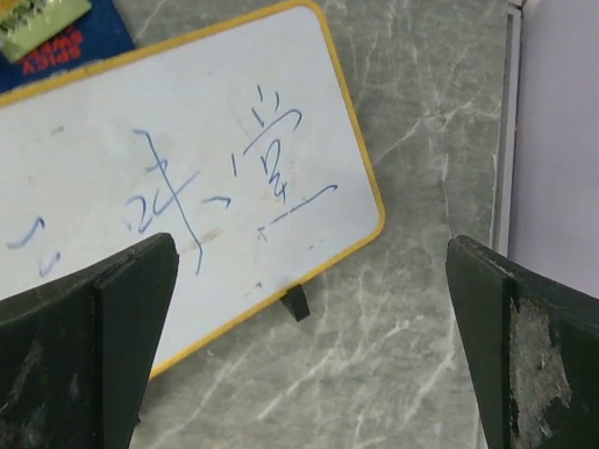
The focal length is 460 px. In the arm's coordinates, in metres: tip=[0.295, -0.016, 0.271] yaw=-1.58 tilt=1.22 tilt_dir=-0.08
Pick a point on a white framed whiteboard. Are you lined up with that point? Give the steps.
White framed whiteboard: pixel (215, 136)
Where the gripper would land if lowered straight down: (264, 299)
Offset right in the picture ≈ -0.045 m
Offset up in the picture ≈ 0.106 m
Picture right, in the arm's axes = (cos(yaw), sin(yaw)) = (cos(-1.58), sin(-1.58)) = (-0.009, -1.000)
Picture up, in the arm's axes = (-sin(yaw), cos(yaw)) = (1.000, -0.009)
Move = offset right × picture right + offset up × picture up = -0.045 × (-0.009, -1.000) + 0.106 × (1.000, -0.009) = (0.106, 0.044) m
Goal = tip + move = (0.295, -0.016) + (0.106, 0.044) = (0.401, 0.028) m
Length of the move = √(0.106² + 0.044²) = 0.115 m
Lined up (within 0.02 m)? 0.115 ≥ 0.02, so no
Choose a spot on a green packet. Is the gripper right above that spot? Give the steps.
Green packet: pixel (26, 6)
Where the gripper would land if lowered straight down: (264, 299)
Offset right in the picture ≈ -0.225 m
Offset up in the picture ≈ 0.249 m
Picture right, in the arm's axes = (cos(yaw), sin(yaw)) = (cos(-1.58), sin(-1.58)) = (-0.009, -1.000)
Picture up, in the arm's axes = (-sin(yaw), cos(yaw)) = (1.000, -0.009)
Move = offset right × picture right + offset up × picture up = -0.225 × (-0.009, -1.000) + 0.249 × (1.000, -0.009) = (0.251, 0.223) m
Goal = tip + move = (0.295, -0.016) + (0.251, 0.223) = (0.546, 0.207) m
Length of the move = √(0.251² + 0.223²) = 0.336 m
Lined up (within 0.02 m)? 0.336 ≥ 0.02, so no
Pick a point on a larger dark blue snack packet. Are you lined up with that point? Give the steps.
Larger dark blue snack packet: pixel (95, 37)
Where the gripper would land if lowered straight down: (264, 299)
Offset right in the picture ≈ -0.168 m
Offset up in the picture ≈ 0.234 m
Picture right, in the arm's axes = (cos(yaw), sin(yaw)) = (cos(-1.58), sin(-1.58)) = (-0.009, -1.000)
Picture up, in the arm's axes = (-sin(yaw), cos(yaw)) = (1.000, -0.009)
Move = offset right × picture right + offset up × picture up = -0.168 × (-0.009, -1.000) + 0.234 × (1.000, -0.009) = (0.236, 0.166) m
Goal = tip + move = (0.295, -0.016) + (0.236, 0.166) = (0.531, 0.150) m
Length of the move = √(0.236² + 0.166²) = 0.289 m
Lined up (within 0.02 m)? 0.289 ≥ 0.02, so no
